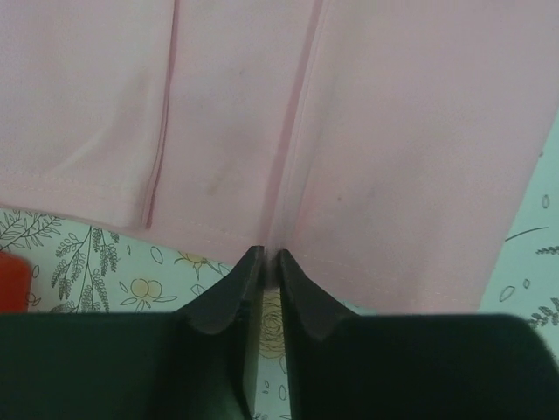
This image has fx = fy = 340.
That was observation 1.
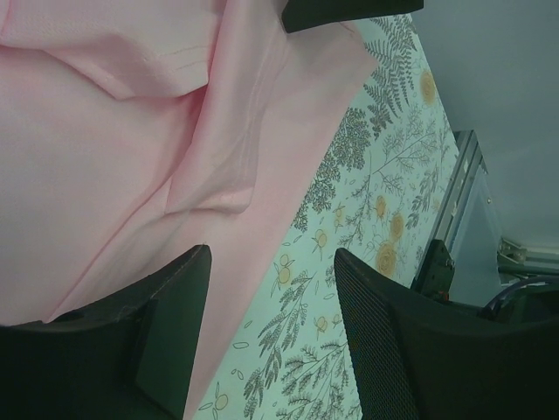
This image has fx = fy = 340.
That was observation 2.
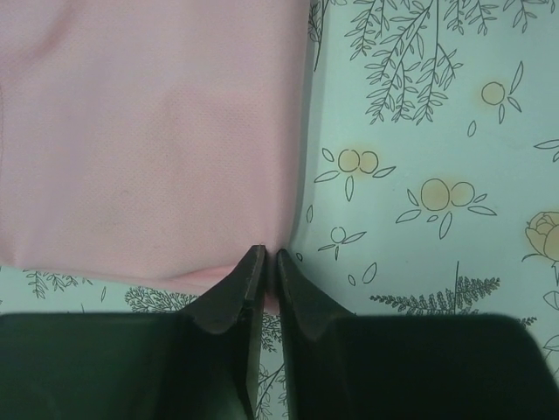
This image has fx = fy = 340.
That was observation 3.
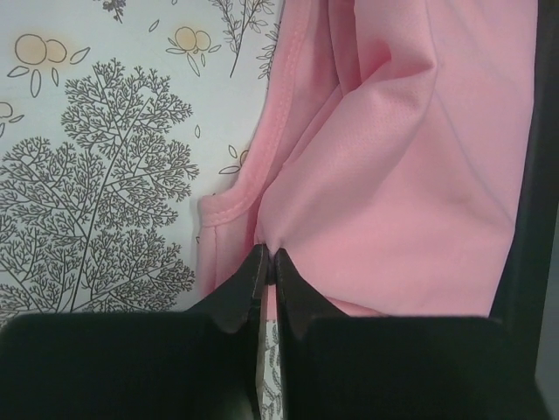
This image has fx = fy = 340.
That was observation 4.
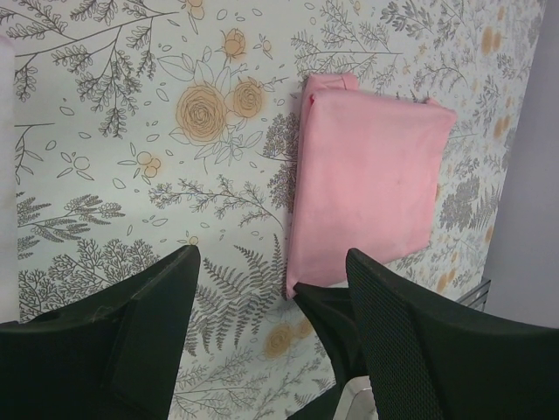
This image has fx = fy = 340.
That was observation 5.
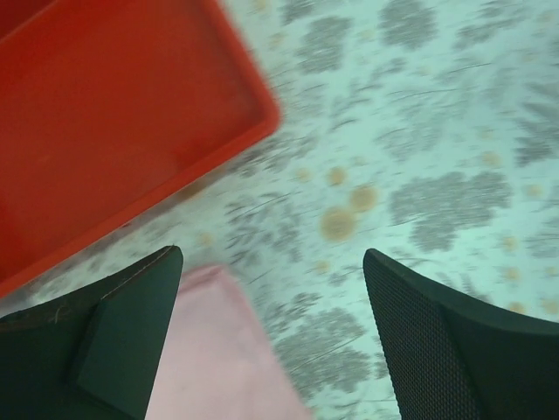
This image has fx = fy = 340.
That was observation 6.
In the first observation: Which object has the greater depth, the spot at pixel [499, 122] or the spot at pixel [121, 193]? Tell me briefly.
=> The spot at pixel [121, 193], by depth.
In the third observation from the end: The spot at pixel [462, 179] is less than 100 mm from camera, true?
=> No
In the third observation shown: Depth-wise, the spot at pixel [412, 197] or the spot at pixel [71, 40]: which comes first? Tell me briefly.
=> The spot at pixel [412, 197] is nearer.
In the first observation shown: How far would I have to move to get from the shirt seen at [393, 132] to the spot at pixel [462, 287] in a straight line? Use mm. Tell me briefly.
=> Close to 77 mm.
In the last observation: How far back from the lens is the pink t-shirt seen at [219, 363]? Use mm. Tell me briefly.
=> About 378 mm.
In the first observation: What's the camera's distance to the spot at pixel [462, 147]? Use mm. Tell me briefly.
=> The spot at pixel [462, 147] sits about 145 mm away.
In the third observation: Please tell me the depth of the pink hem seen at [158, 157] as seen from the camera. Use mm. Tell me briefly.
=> 156 mm.
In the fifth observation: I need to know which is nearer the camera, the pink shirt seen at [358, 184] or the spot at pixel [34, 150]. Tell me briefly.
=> It looks like the spot at pixel [34, 150] is nearer.
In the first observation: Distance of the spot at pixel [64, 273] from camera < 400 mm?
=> Yes
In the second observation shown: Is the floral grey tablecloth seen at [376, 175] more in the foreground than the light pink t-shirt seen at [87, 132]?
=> No
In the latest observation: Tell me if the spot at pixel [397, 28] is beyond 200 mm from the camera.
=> Yes
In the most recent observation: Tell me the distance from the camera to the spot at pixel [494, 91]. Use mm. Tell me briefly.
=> About 363 mm from the camera.
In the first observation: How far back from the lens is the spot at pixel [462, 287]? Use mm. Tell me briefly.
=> Approximately 154 mm.
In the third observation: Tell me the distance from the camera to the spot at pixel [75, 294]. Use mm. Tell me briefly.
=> The spot at pixel [75, 294] sits about 183 mm away.
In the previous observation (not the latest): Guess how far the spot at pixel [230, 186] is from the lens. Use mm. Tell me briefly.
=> I'd estimate 269 mm.
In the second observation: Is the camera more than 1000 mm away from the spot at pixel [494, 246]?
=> No
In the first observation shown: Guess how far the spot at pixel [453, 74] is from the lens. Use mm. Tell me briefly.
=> 141 mm from the camera.
